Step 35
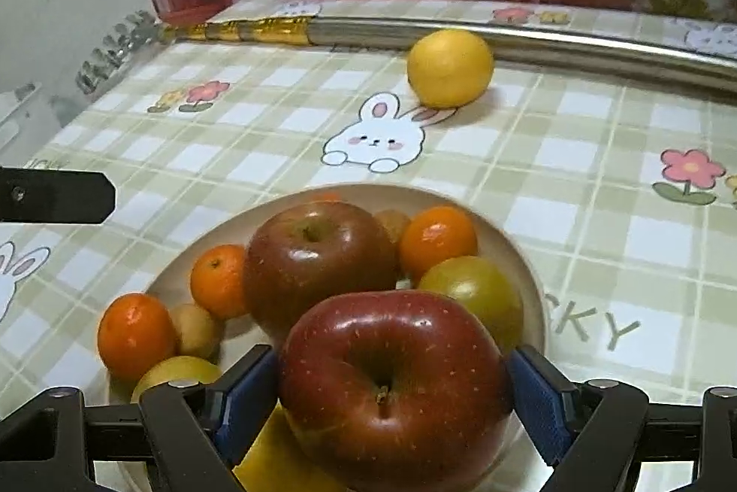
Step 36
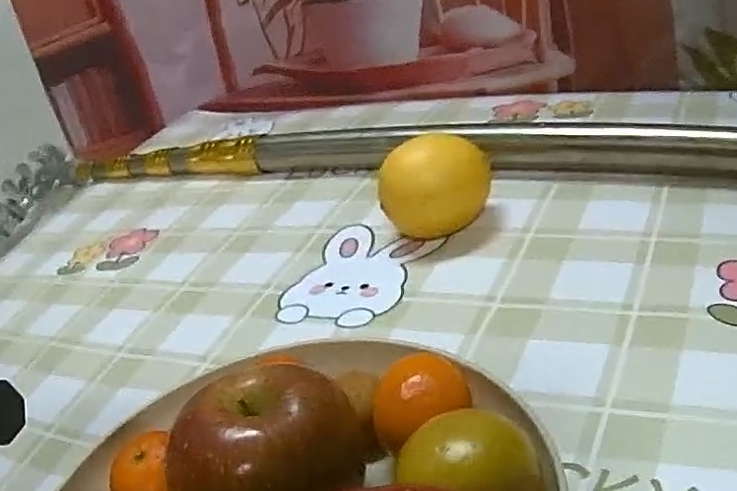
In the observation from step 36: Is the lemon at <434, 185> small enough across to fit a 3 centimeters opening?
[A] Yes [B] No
[B] No
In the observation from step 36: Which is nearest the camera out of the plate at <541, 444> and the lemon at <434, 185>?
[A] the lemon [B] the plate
[B] the plate
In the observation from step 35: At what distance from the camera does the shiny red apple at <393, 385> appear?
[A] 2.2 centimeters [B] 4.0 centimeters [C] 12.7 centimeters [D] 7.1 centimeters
[C] 12.7 centimeters
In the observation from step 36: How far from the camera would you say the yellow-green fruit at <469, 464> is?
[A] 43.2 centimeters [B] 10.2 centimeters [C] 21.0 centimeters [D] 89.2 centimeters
[C] 21.0 centimeters
